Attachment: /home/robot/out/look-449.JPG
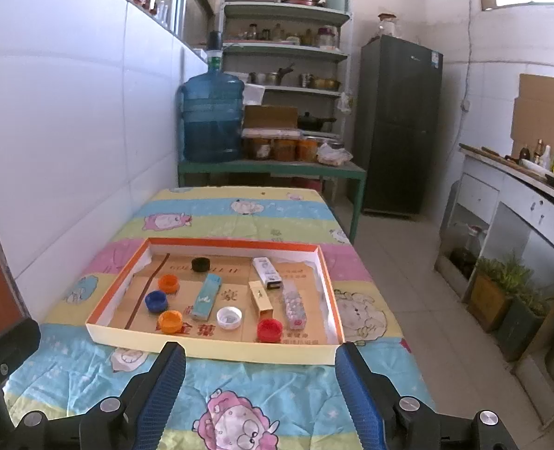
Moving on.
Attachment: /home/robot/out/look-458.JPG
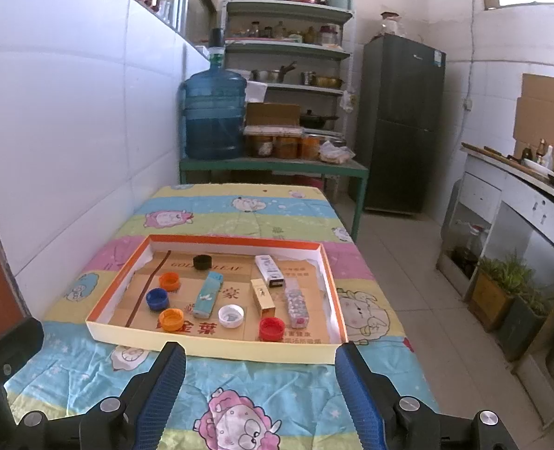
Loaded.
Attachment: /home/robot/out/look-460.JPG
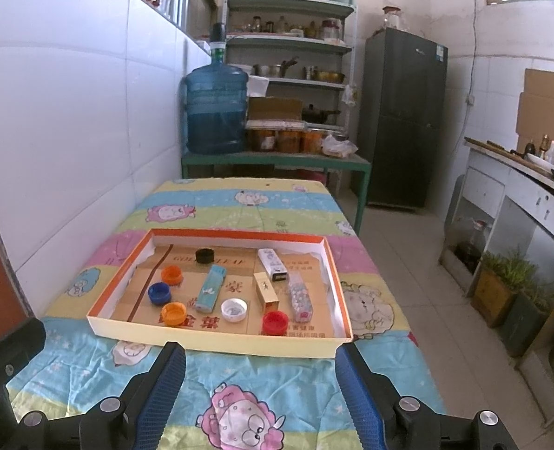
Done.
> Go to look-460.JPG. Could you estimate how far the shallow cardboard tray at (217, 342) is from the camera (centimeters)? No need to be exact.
27
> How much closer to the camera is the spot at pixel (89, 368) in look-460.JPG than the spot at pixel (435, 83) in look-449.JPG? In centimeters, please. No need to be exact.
157
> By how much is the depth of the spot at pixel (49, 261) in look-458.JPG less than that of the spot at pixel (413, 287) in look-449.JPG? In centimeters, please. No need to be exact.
104
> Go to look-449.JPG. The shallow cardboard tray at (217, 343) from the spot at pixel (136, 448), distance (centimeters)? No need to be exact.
23
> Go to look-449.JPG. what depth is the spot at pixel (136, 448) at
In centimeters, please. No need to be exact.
5
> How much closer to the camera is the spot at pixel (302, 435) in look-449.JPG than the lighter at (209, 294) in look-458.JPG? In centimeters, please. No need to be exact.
15
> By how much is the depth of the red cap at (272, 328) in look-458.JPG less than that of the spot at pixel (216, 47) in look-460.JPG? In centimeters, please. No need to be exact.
70
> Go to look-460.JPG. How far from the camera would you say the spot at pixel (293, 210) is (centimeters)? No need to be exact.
66
